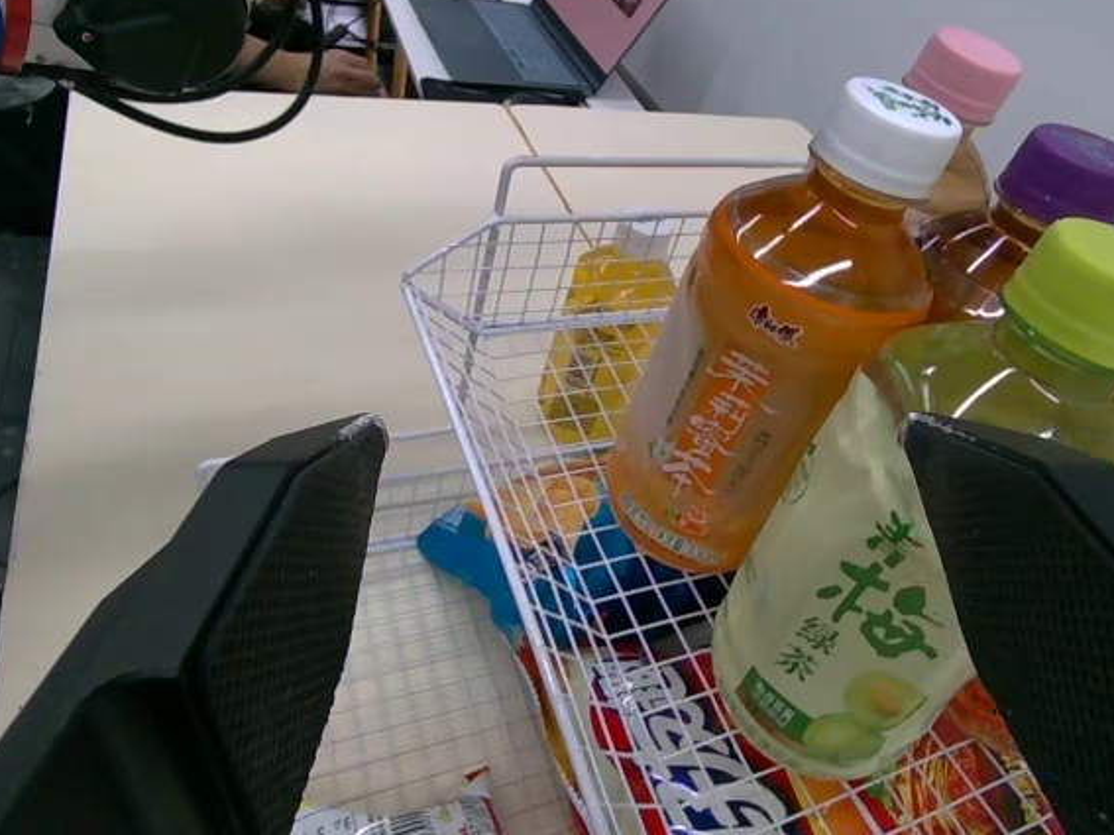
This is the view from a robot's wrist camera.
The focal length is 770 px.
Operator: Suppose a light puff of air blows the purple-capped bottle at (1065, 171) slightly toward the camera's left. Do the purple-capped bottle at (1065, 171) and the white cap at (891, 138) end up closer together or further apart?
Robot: closer together
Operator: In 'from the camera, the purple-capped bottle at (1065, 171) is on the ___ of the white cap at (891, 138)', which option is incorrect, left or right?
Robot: left
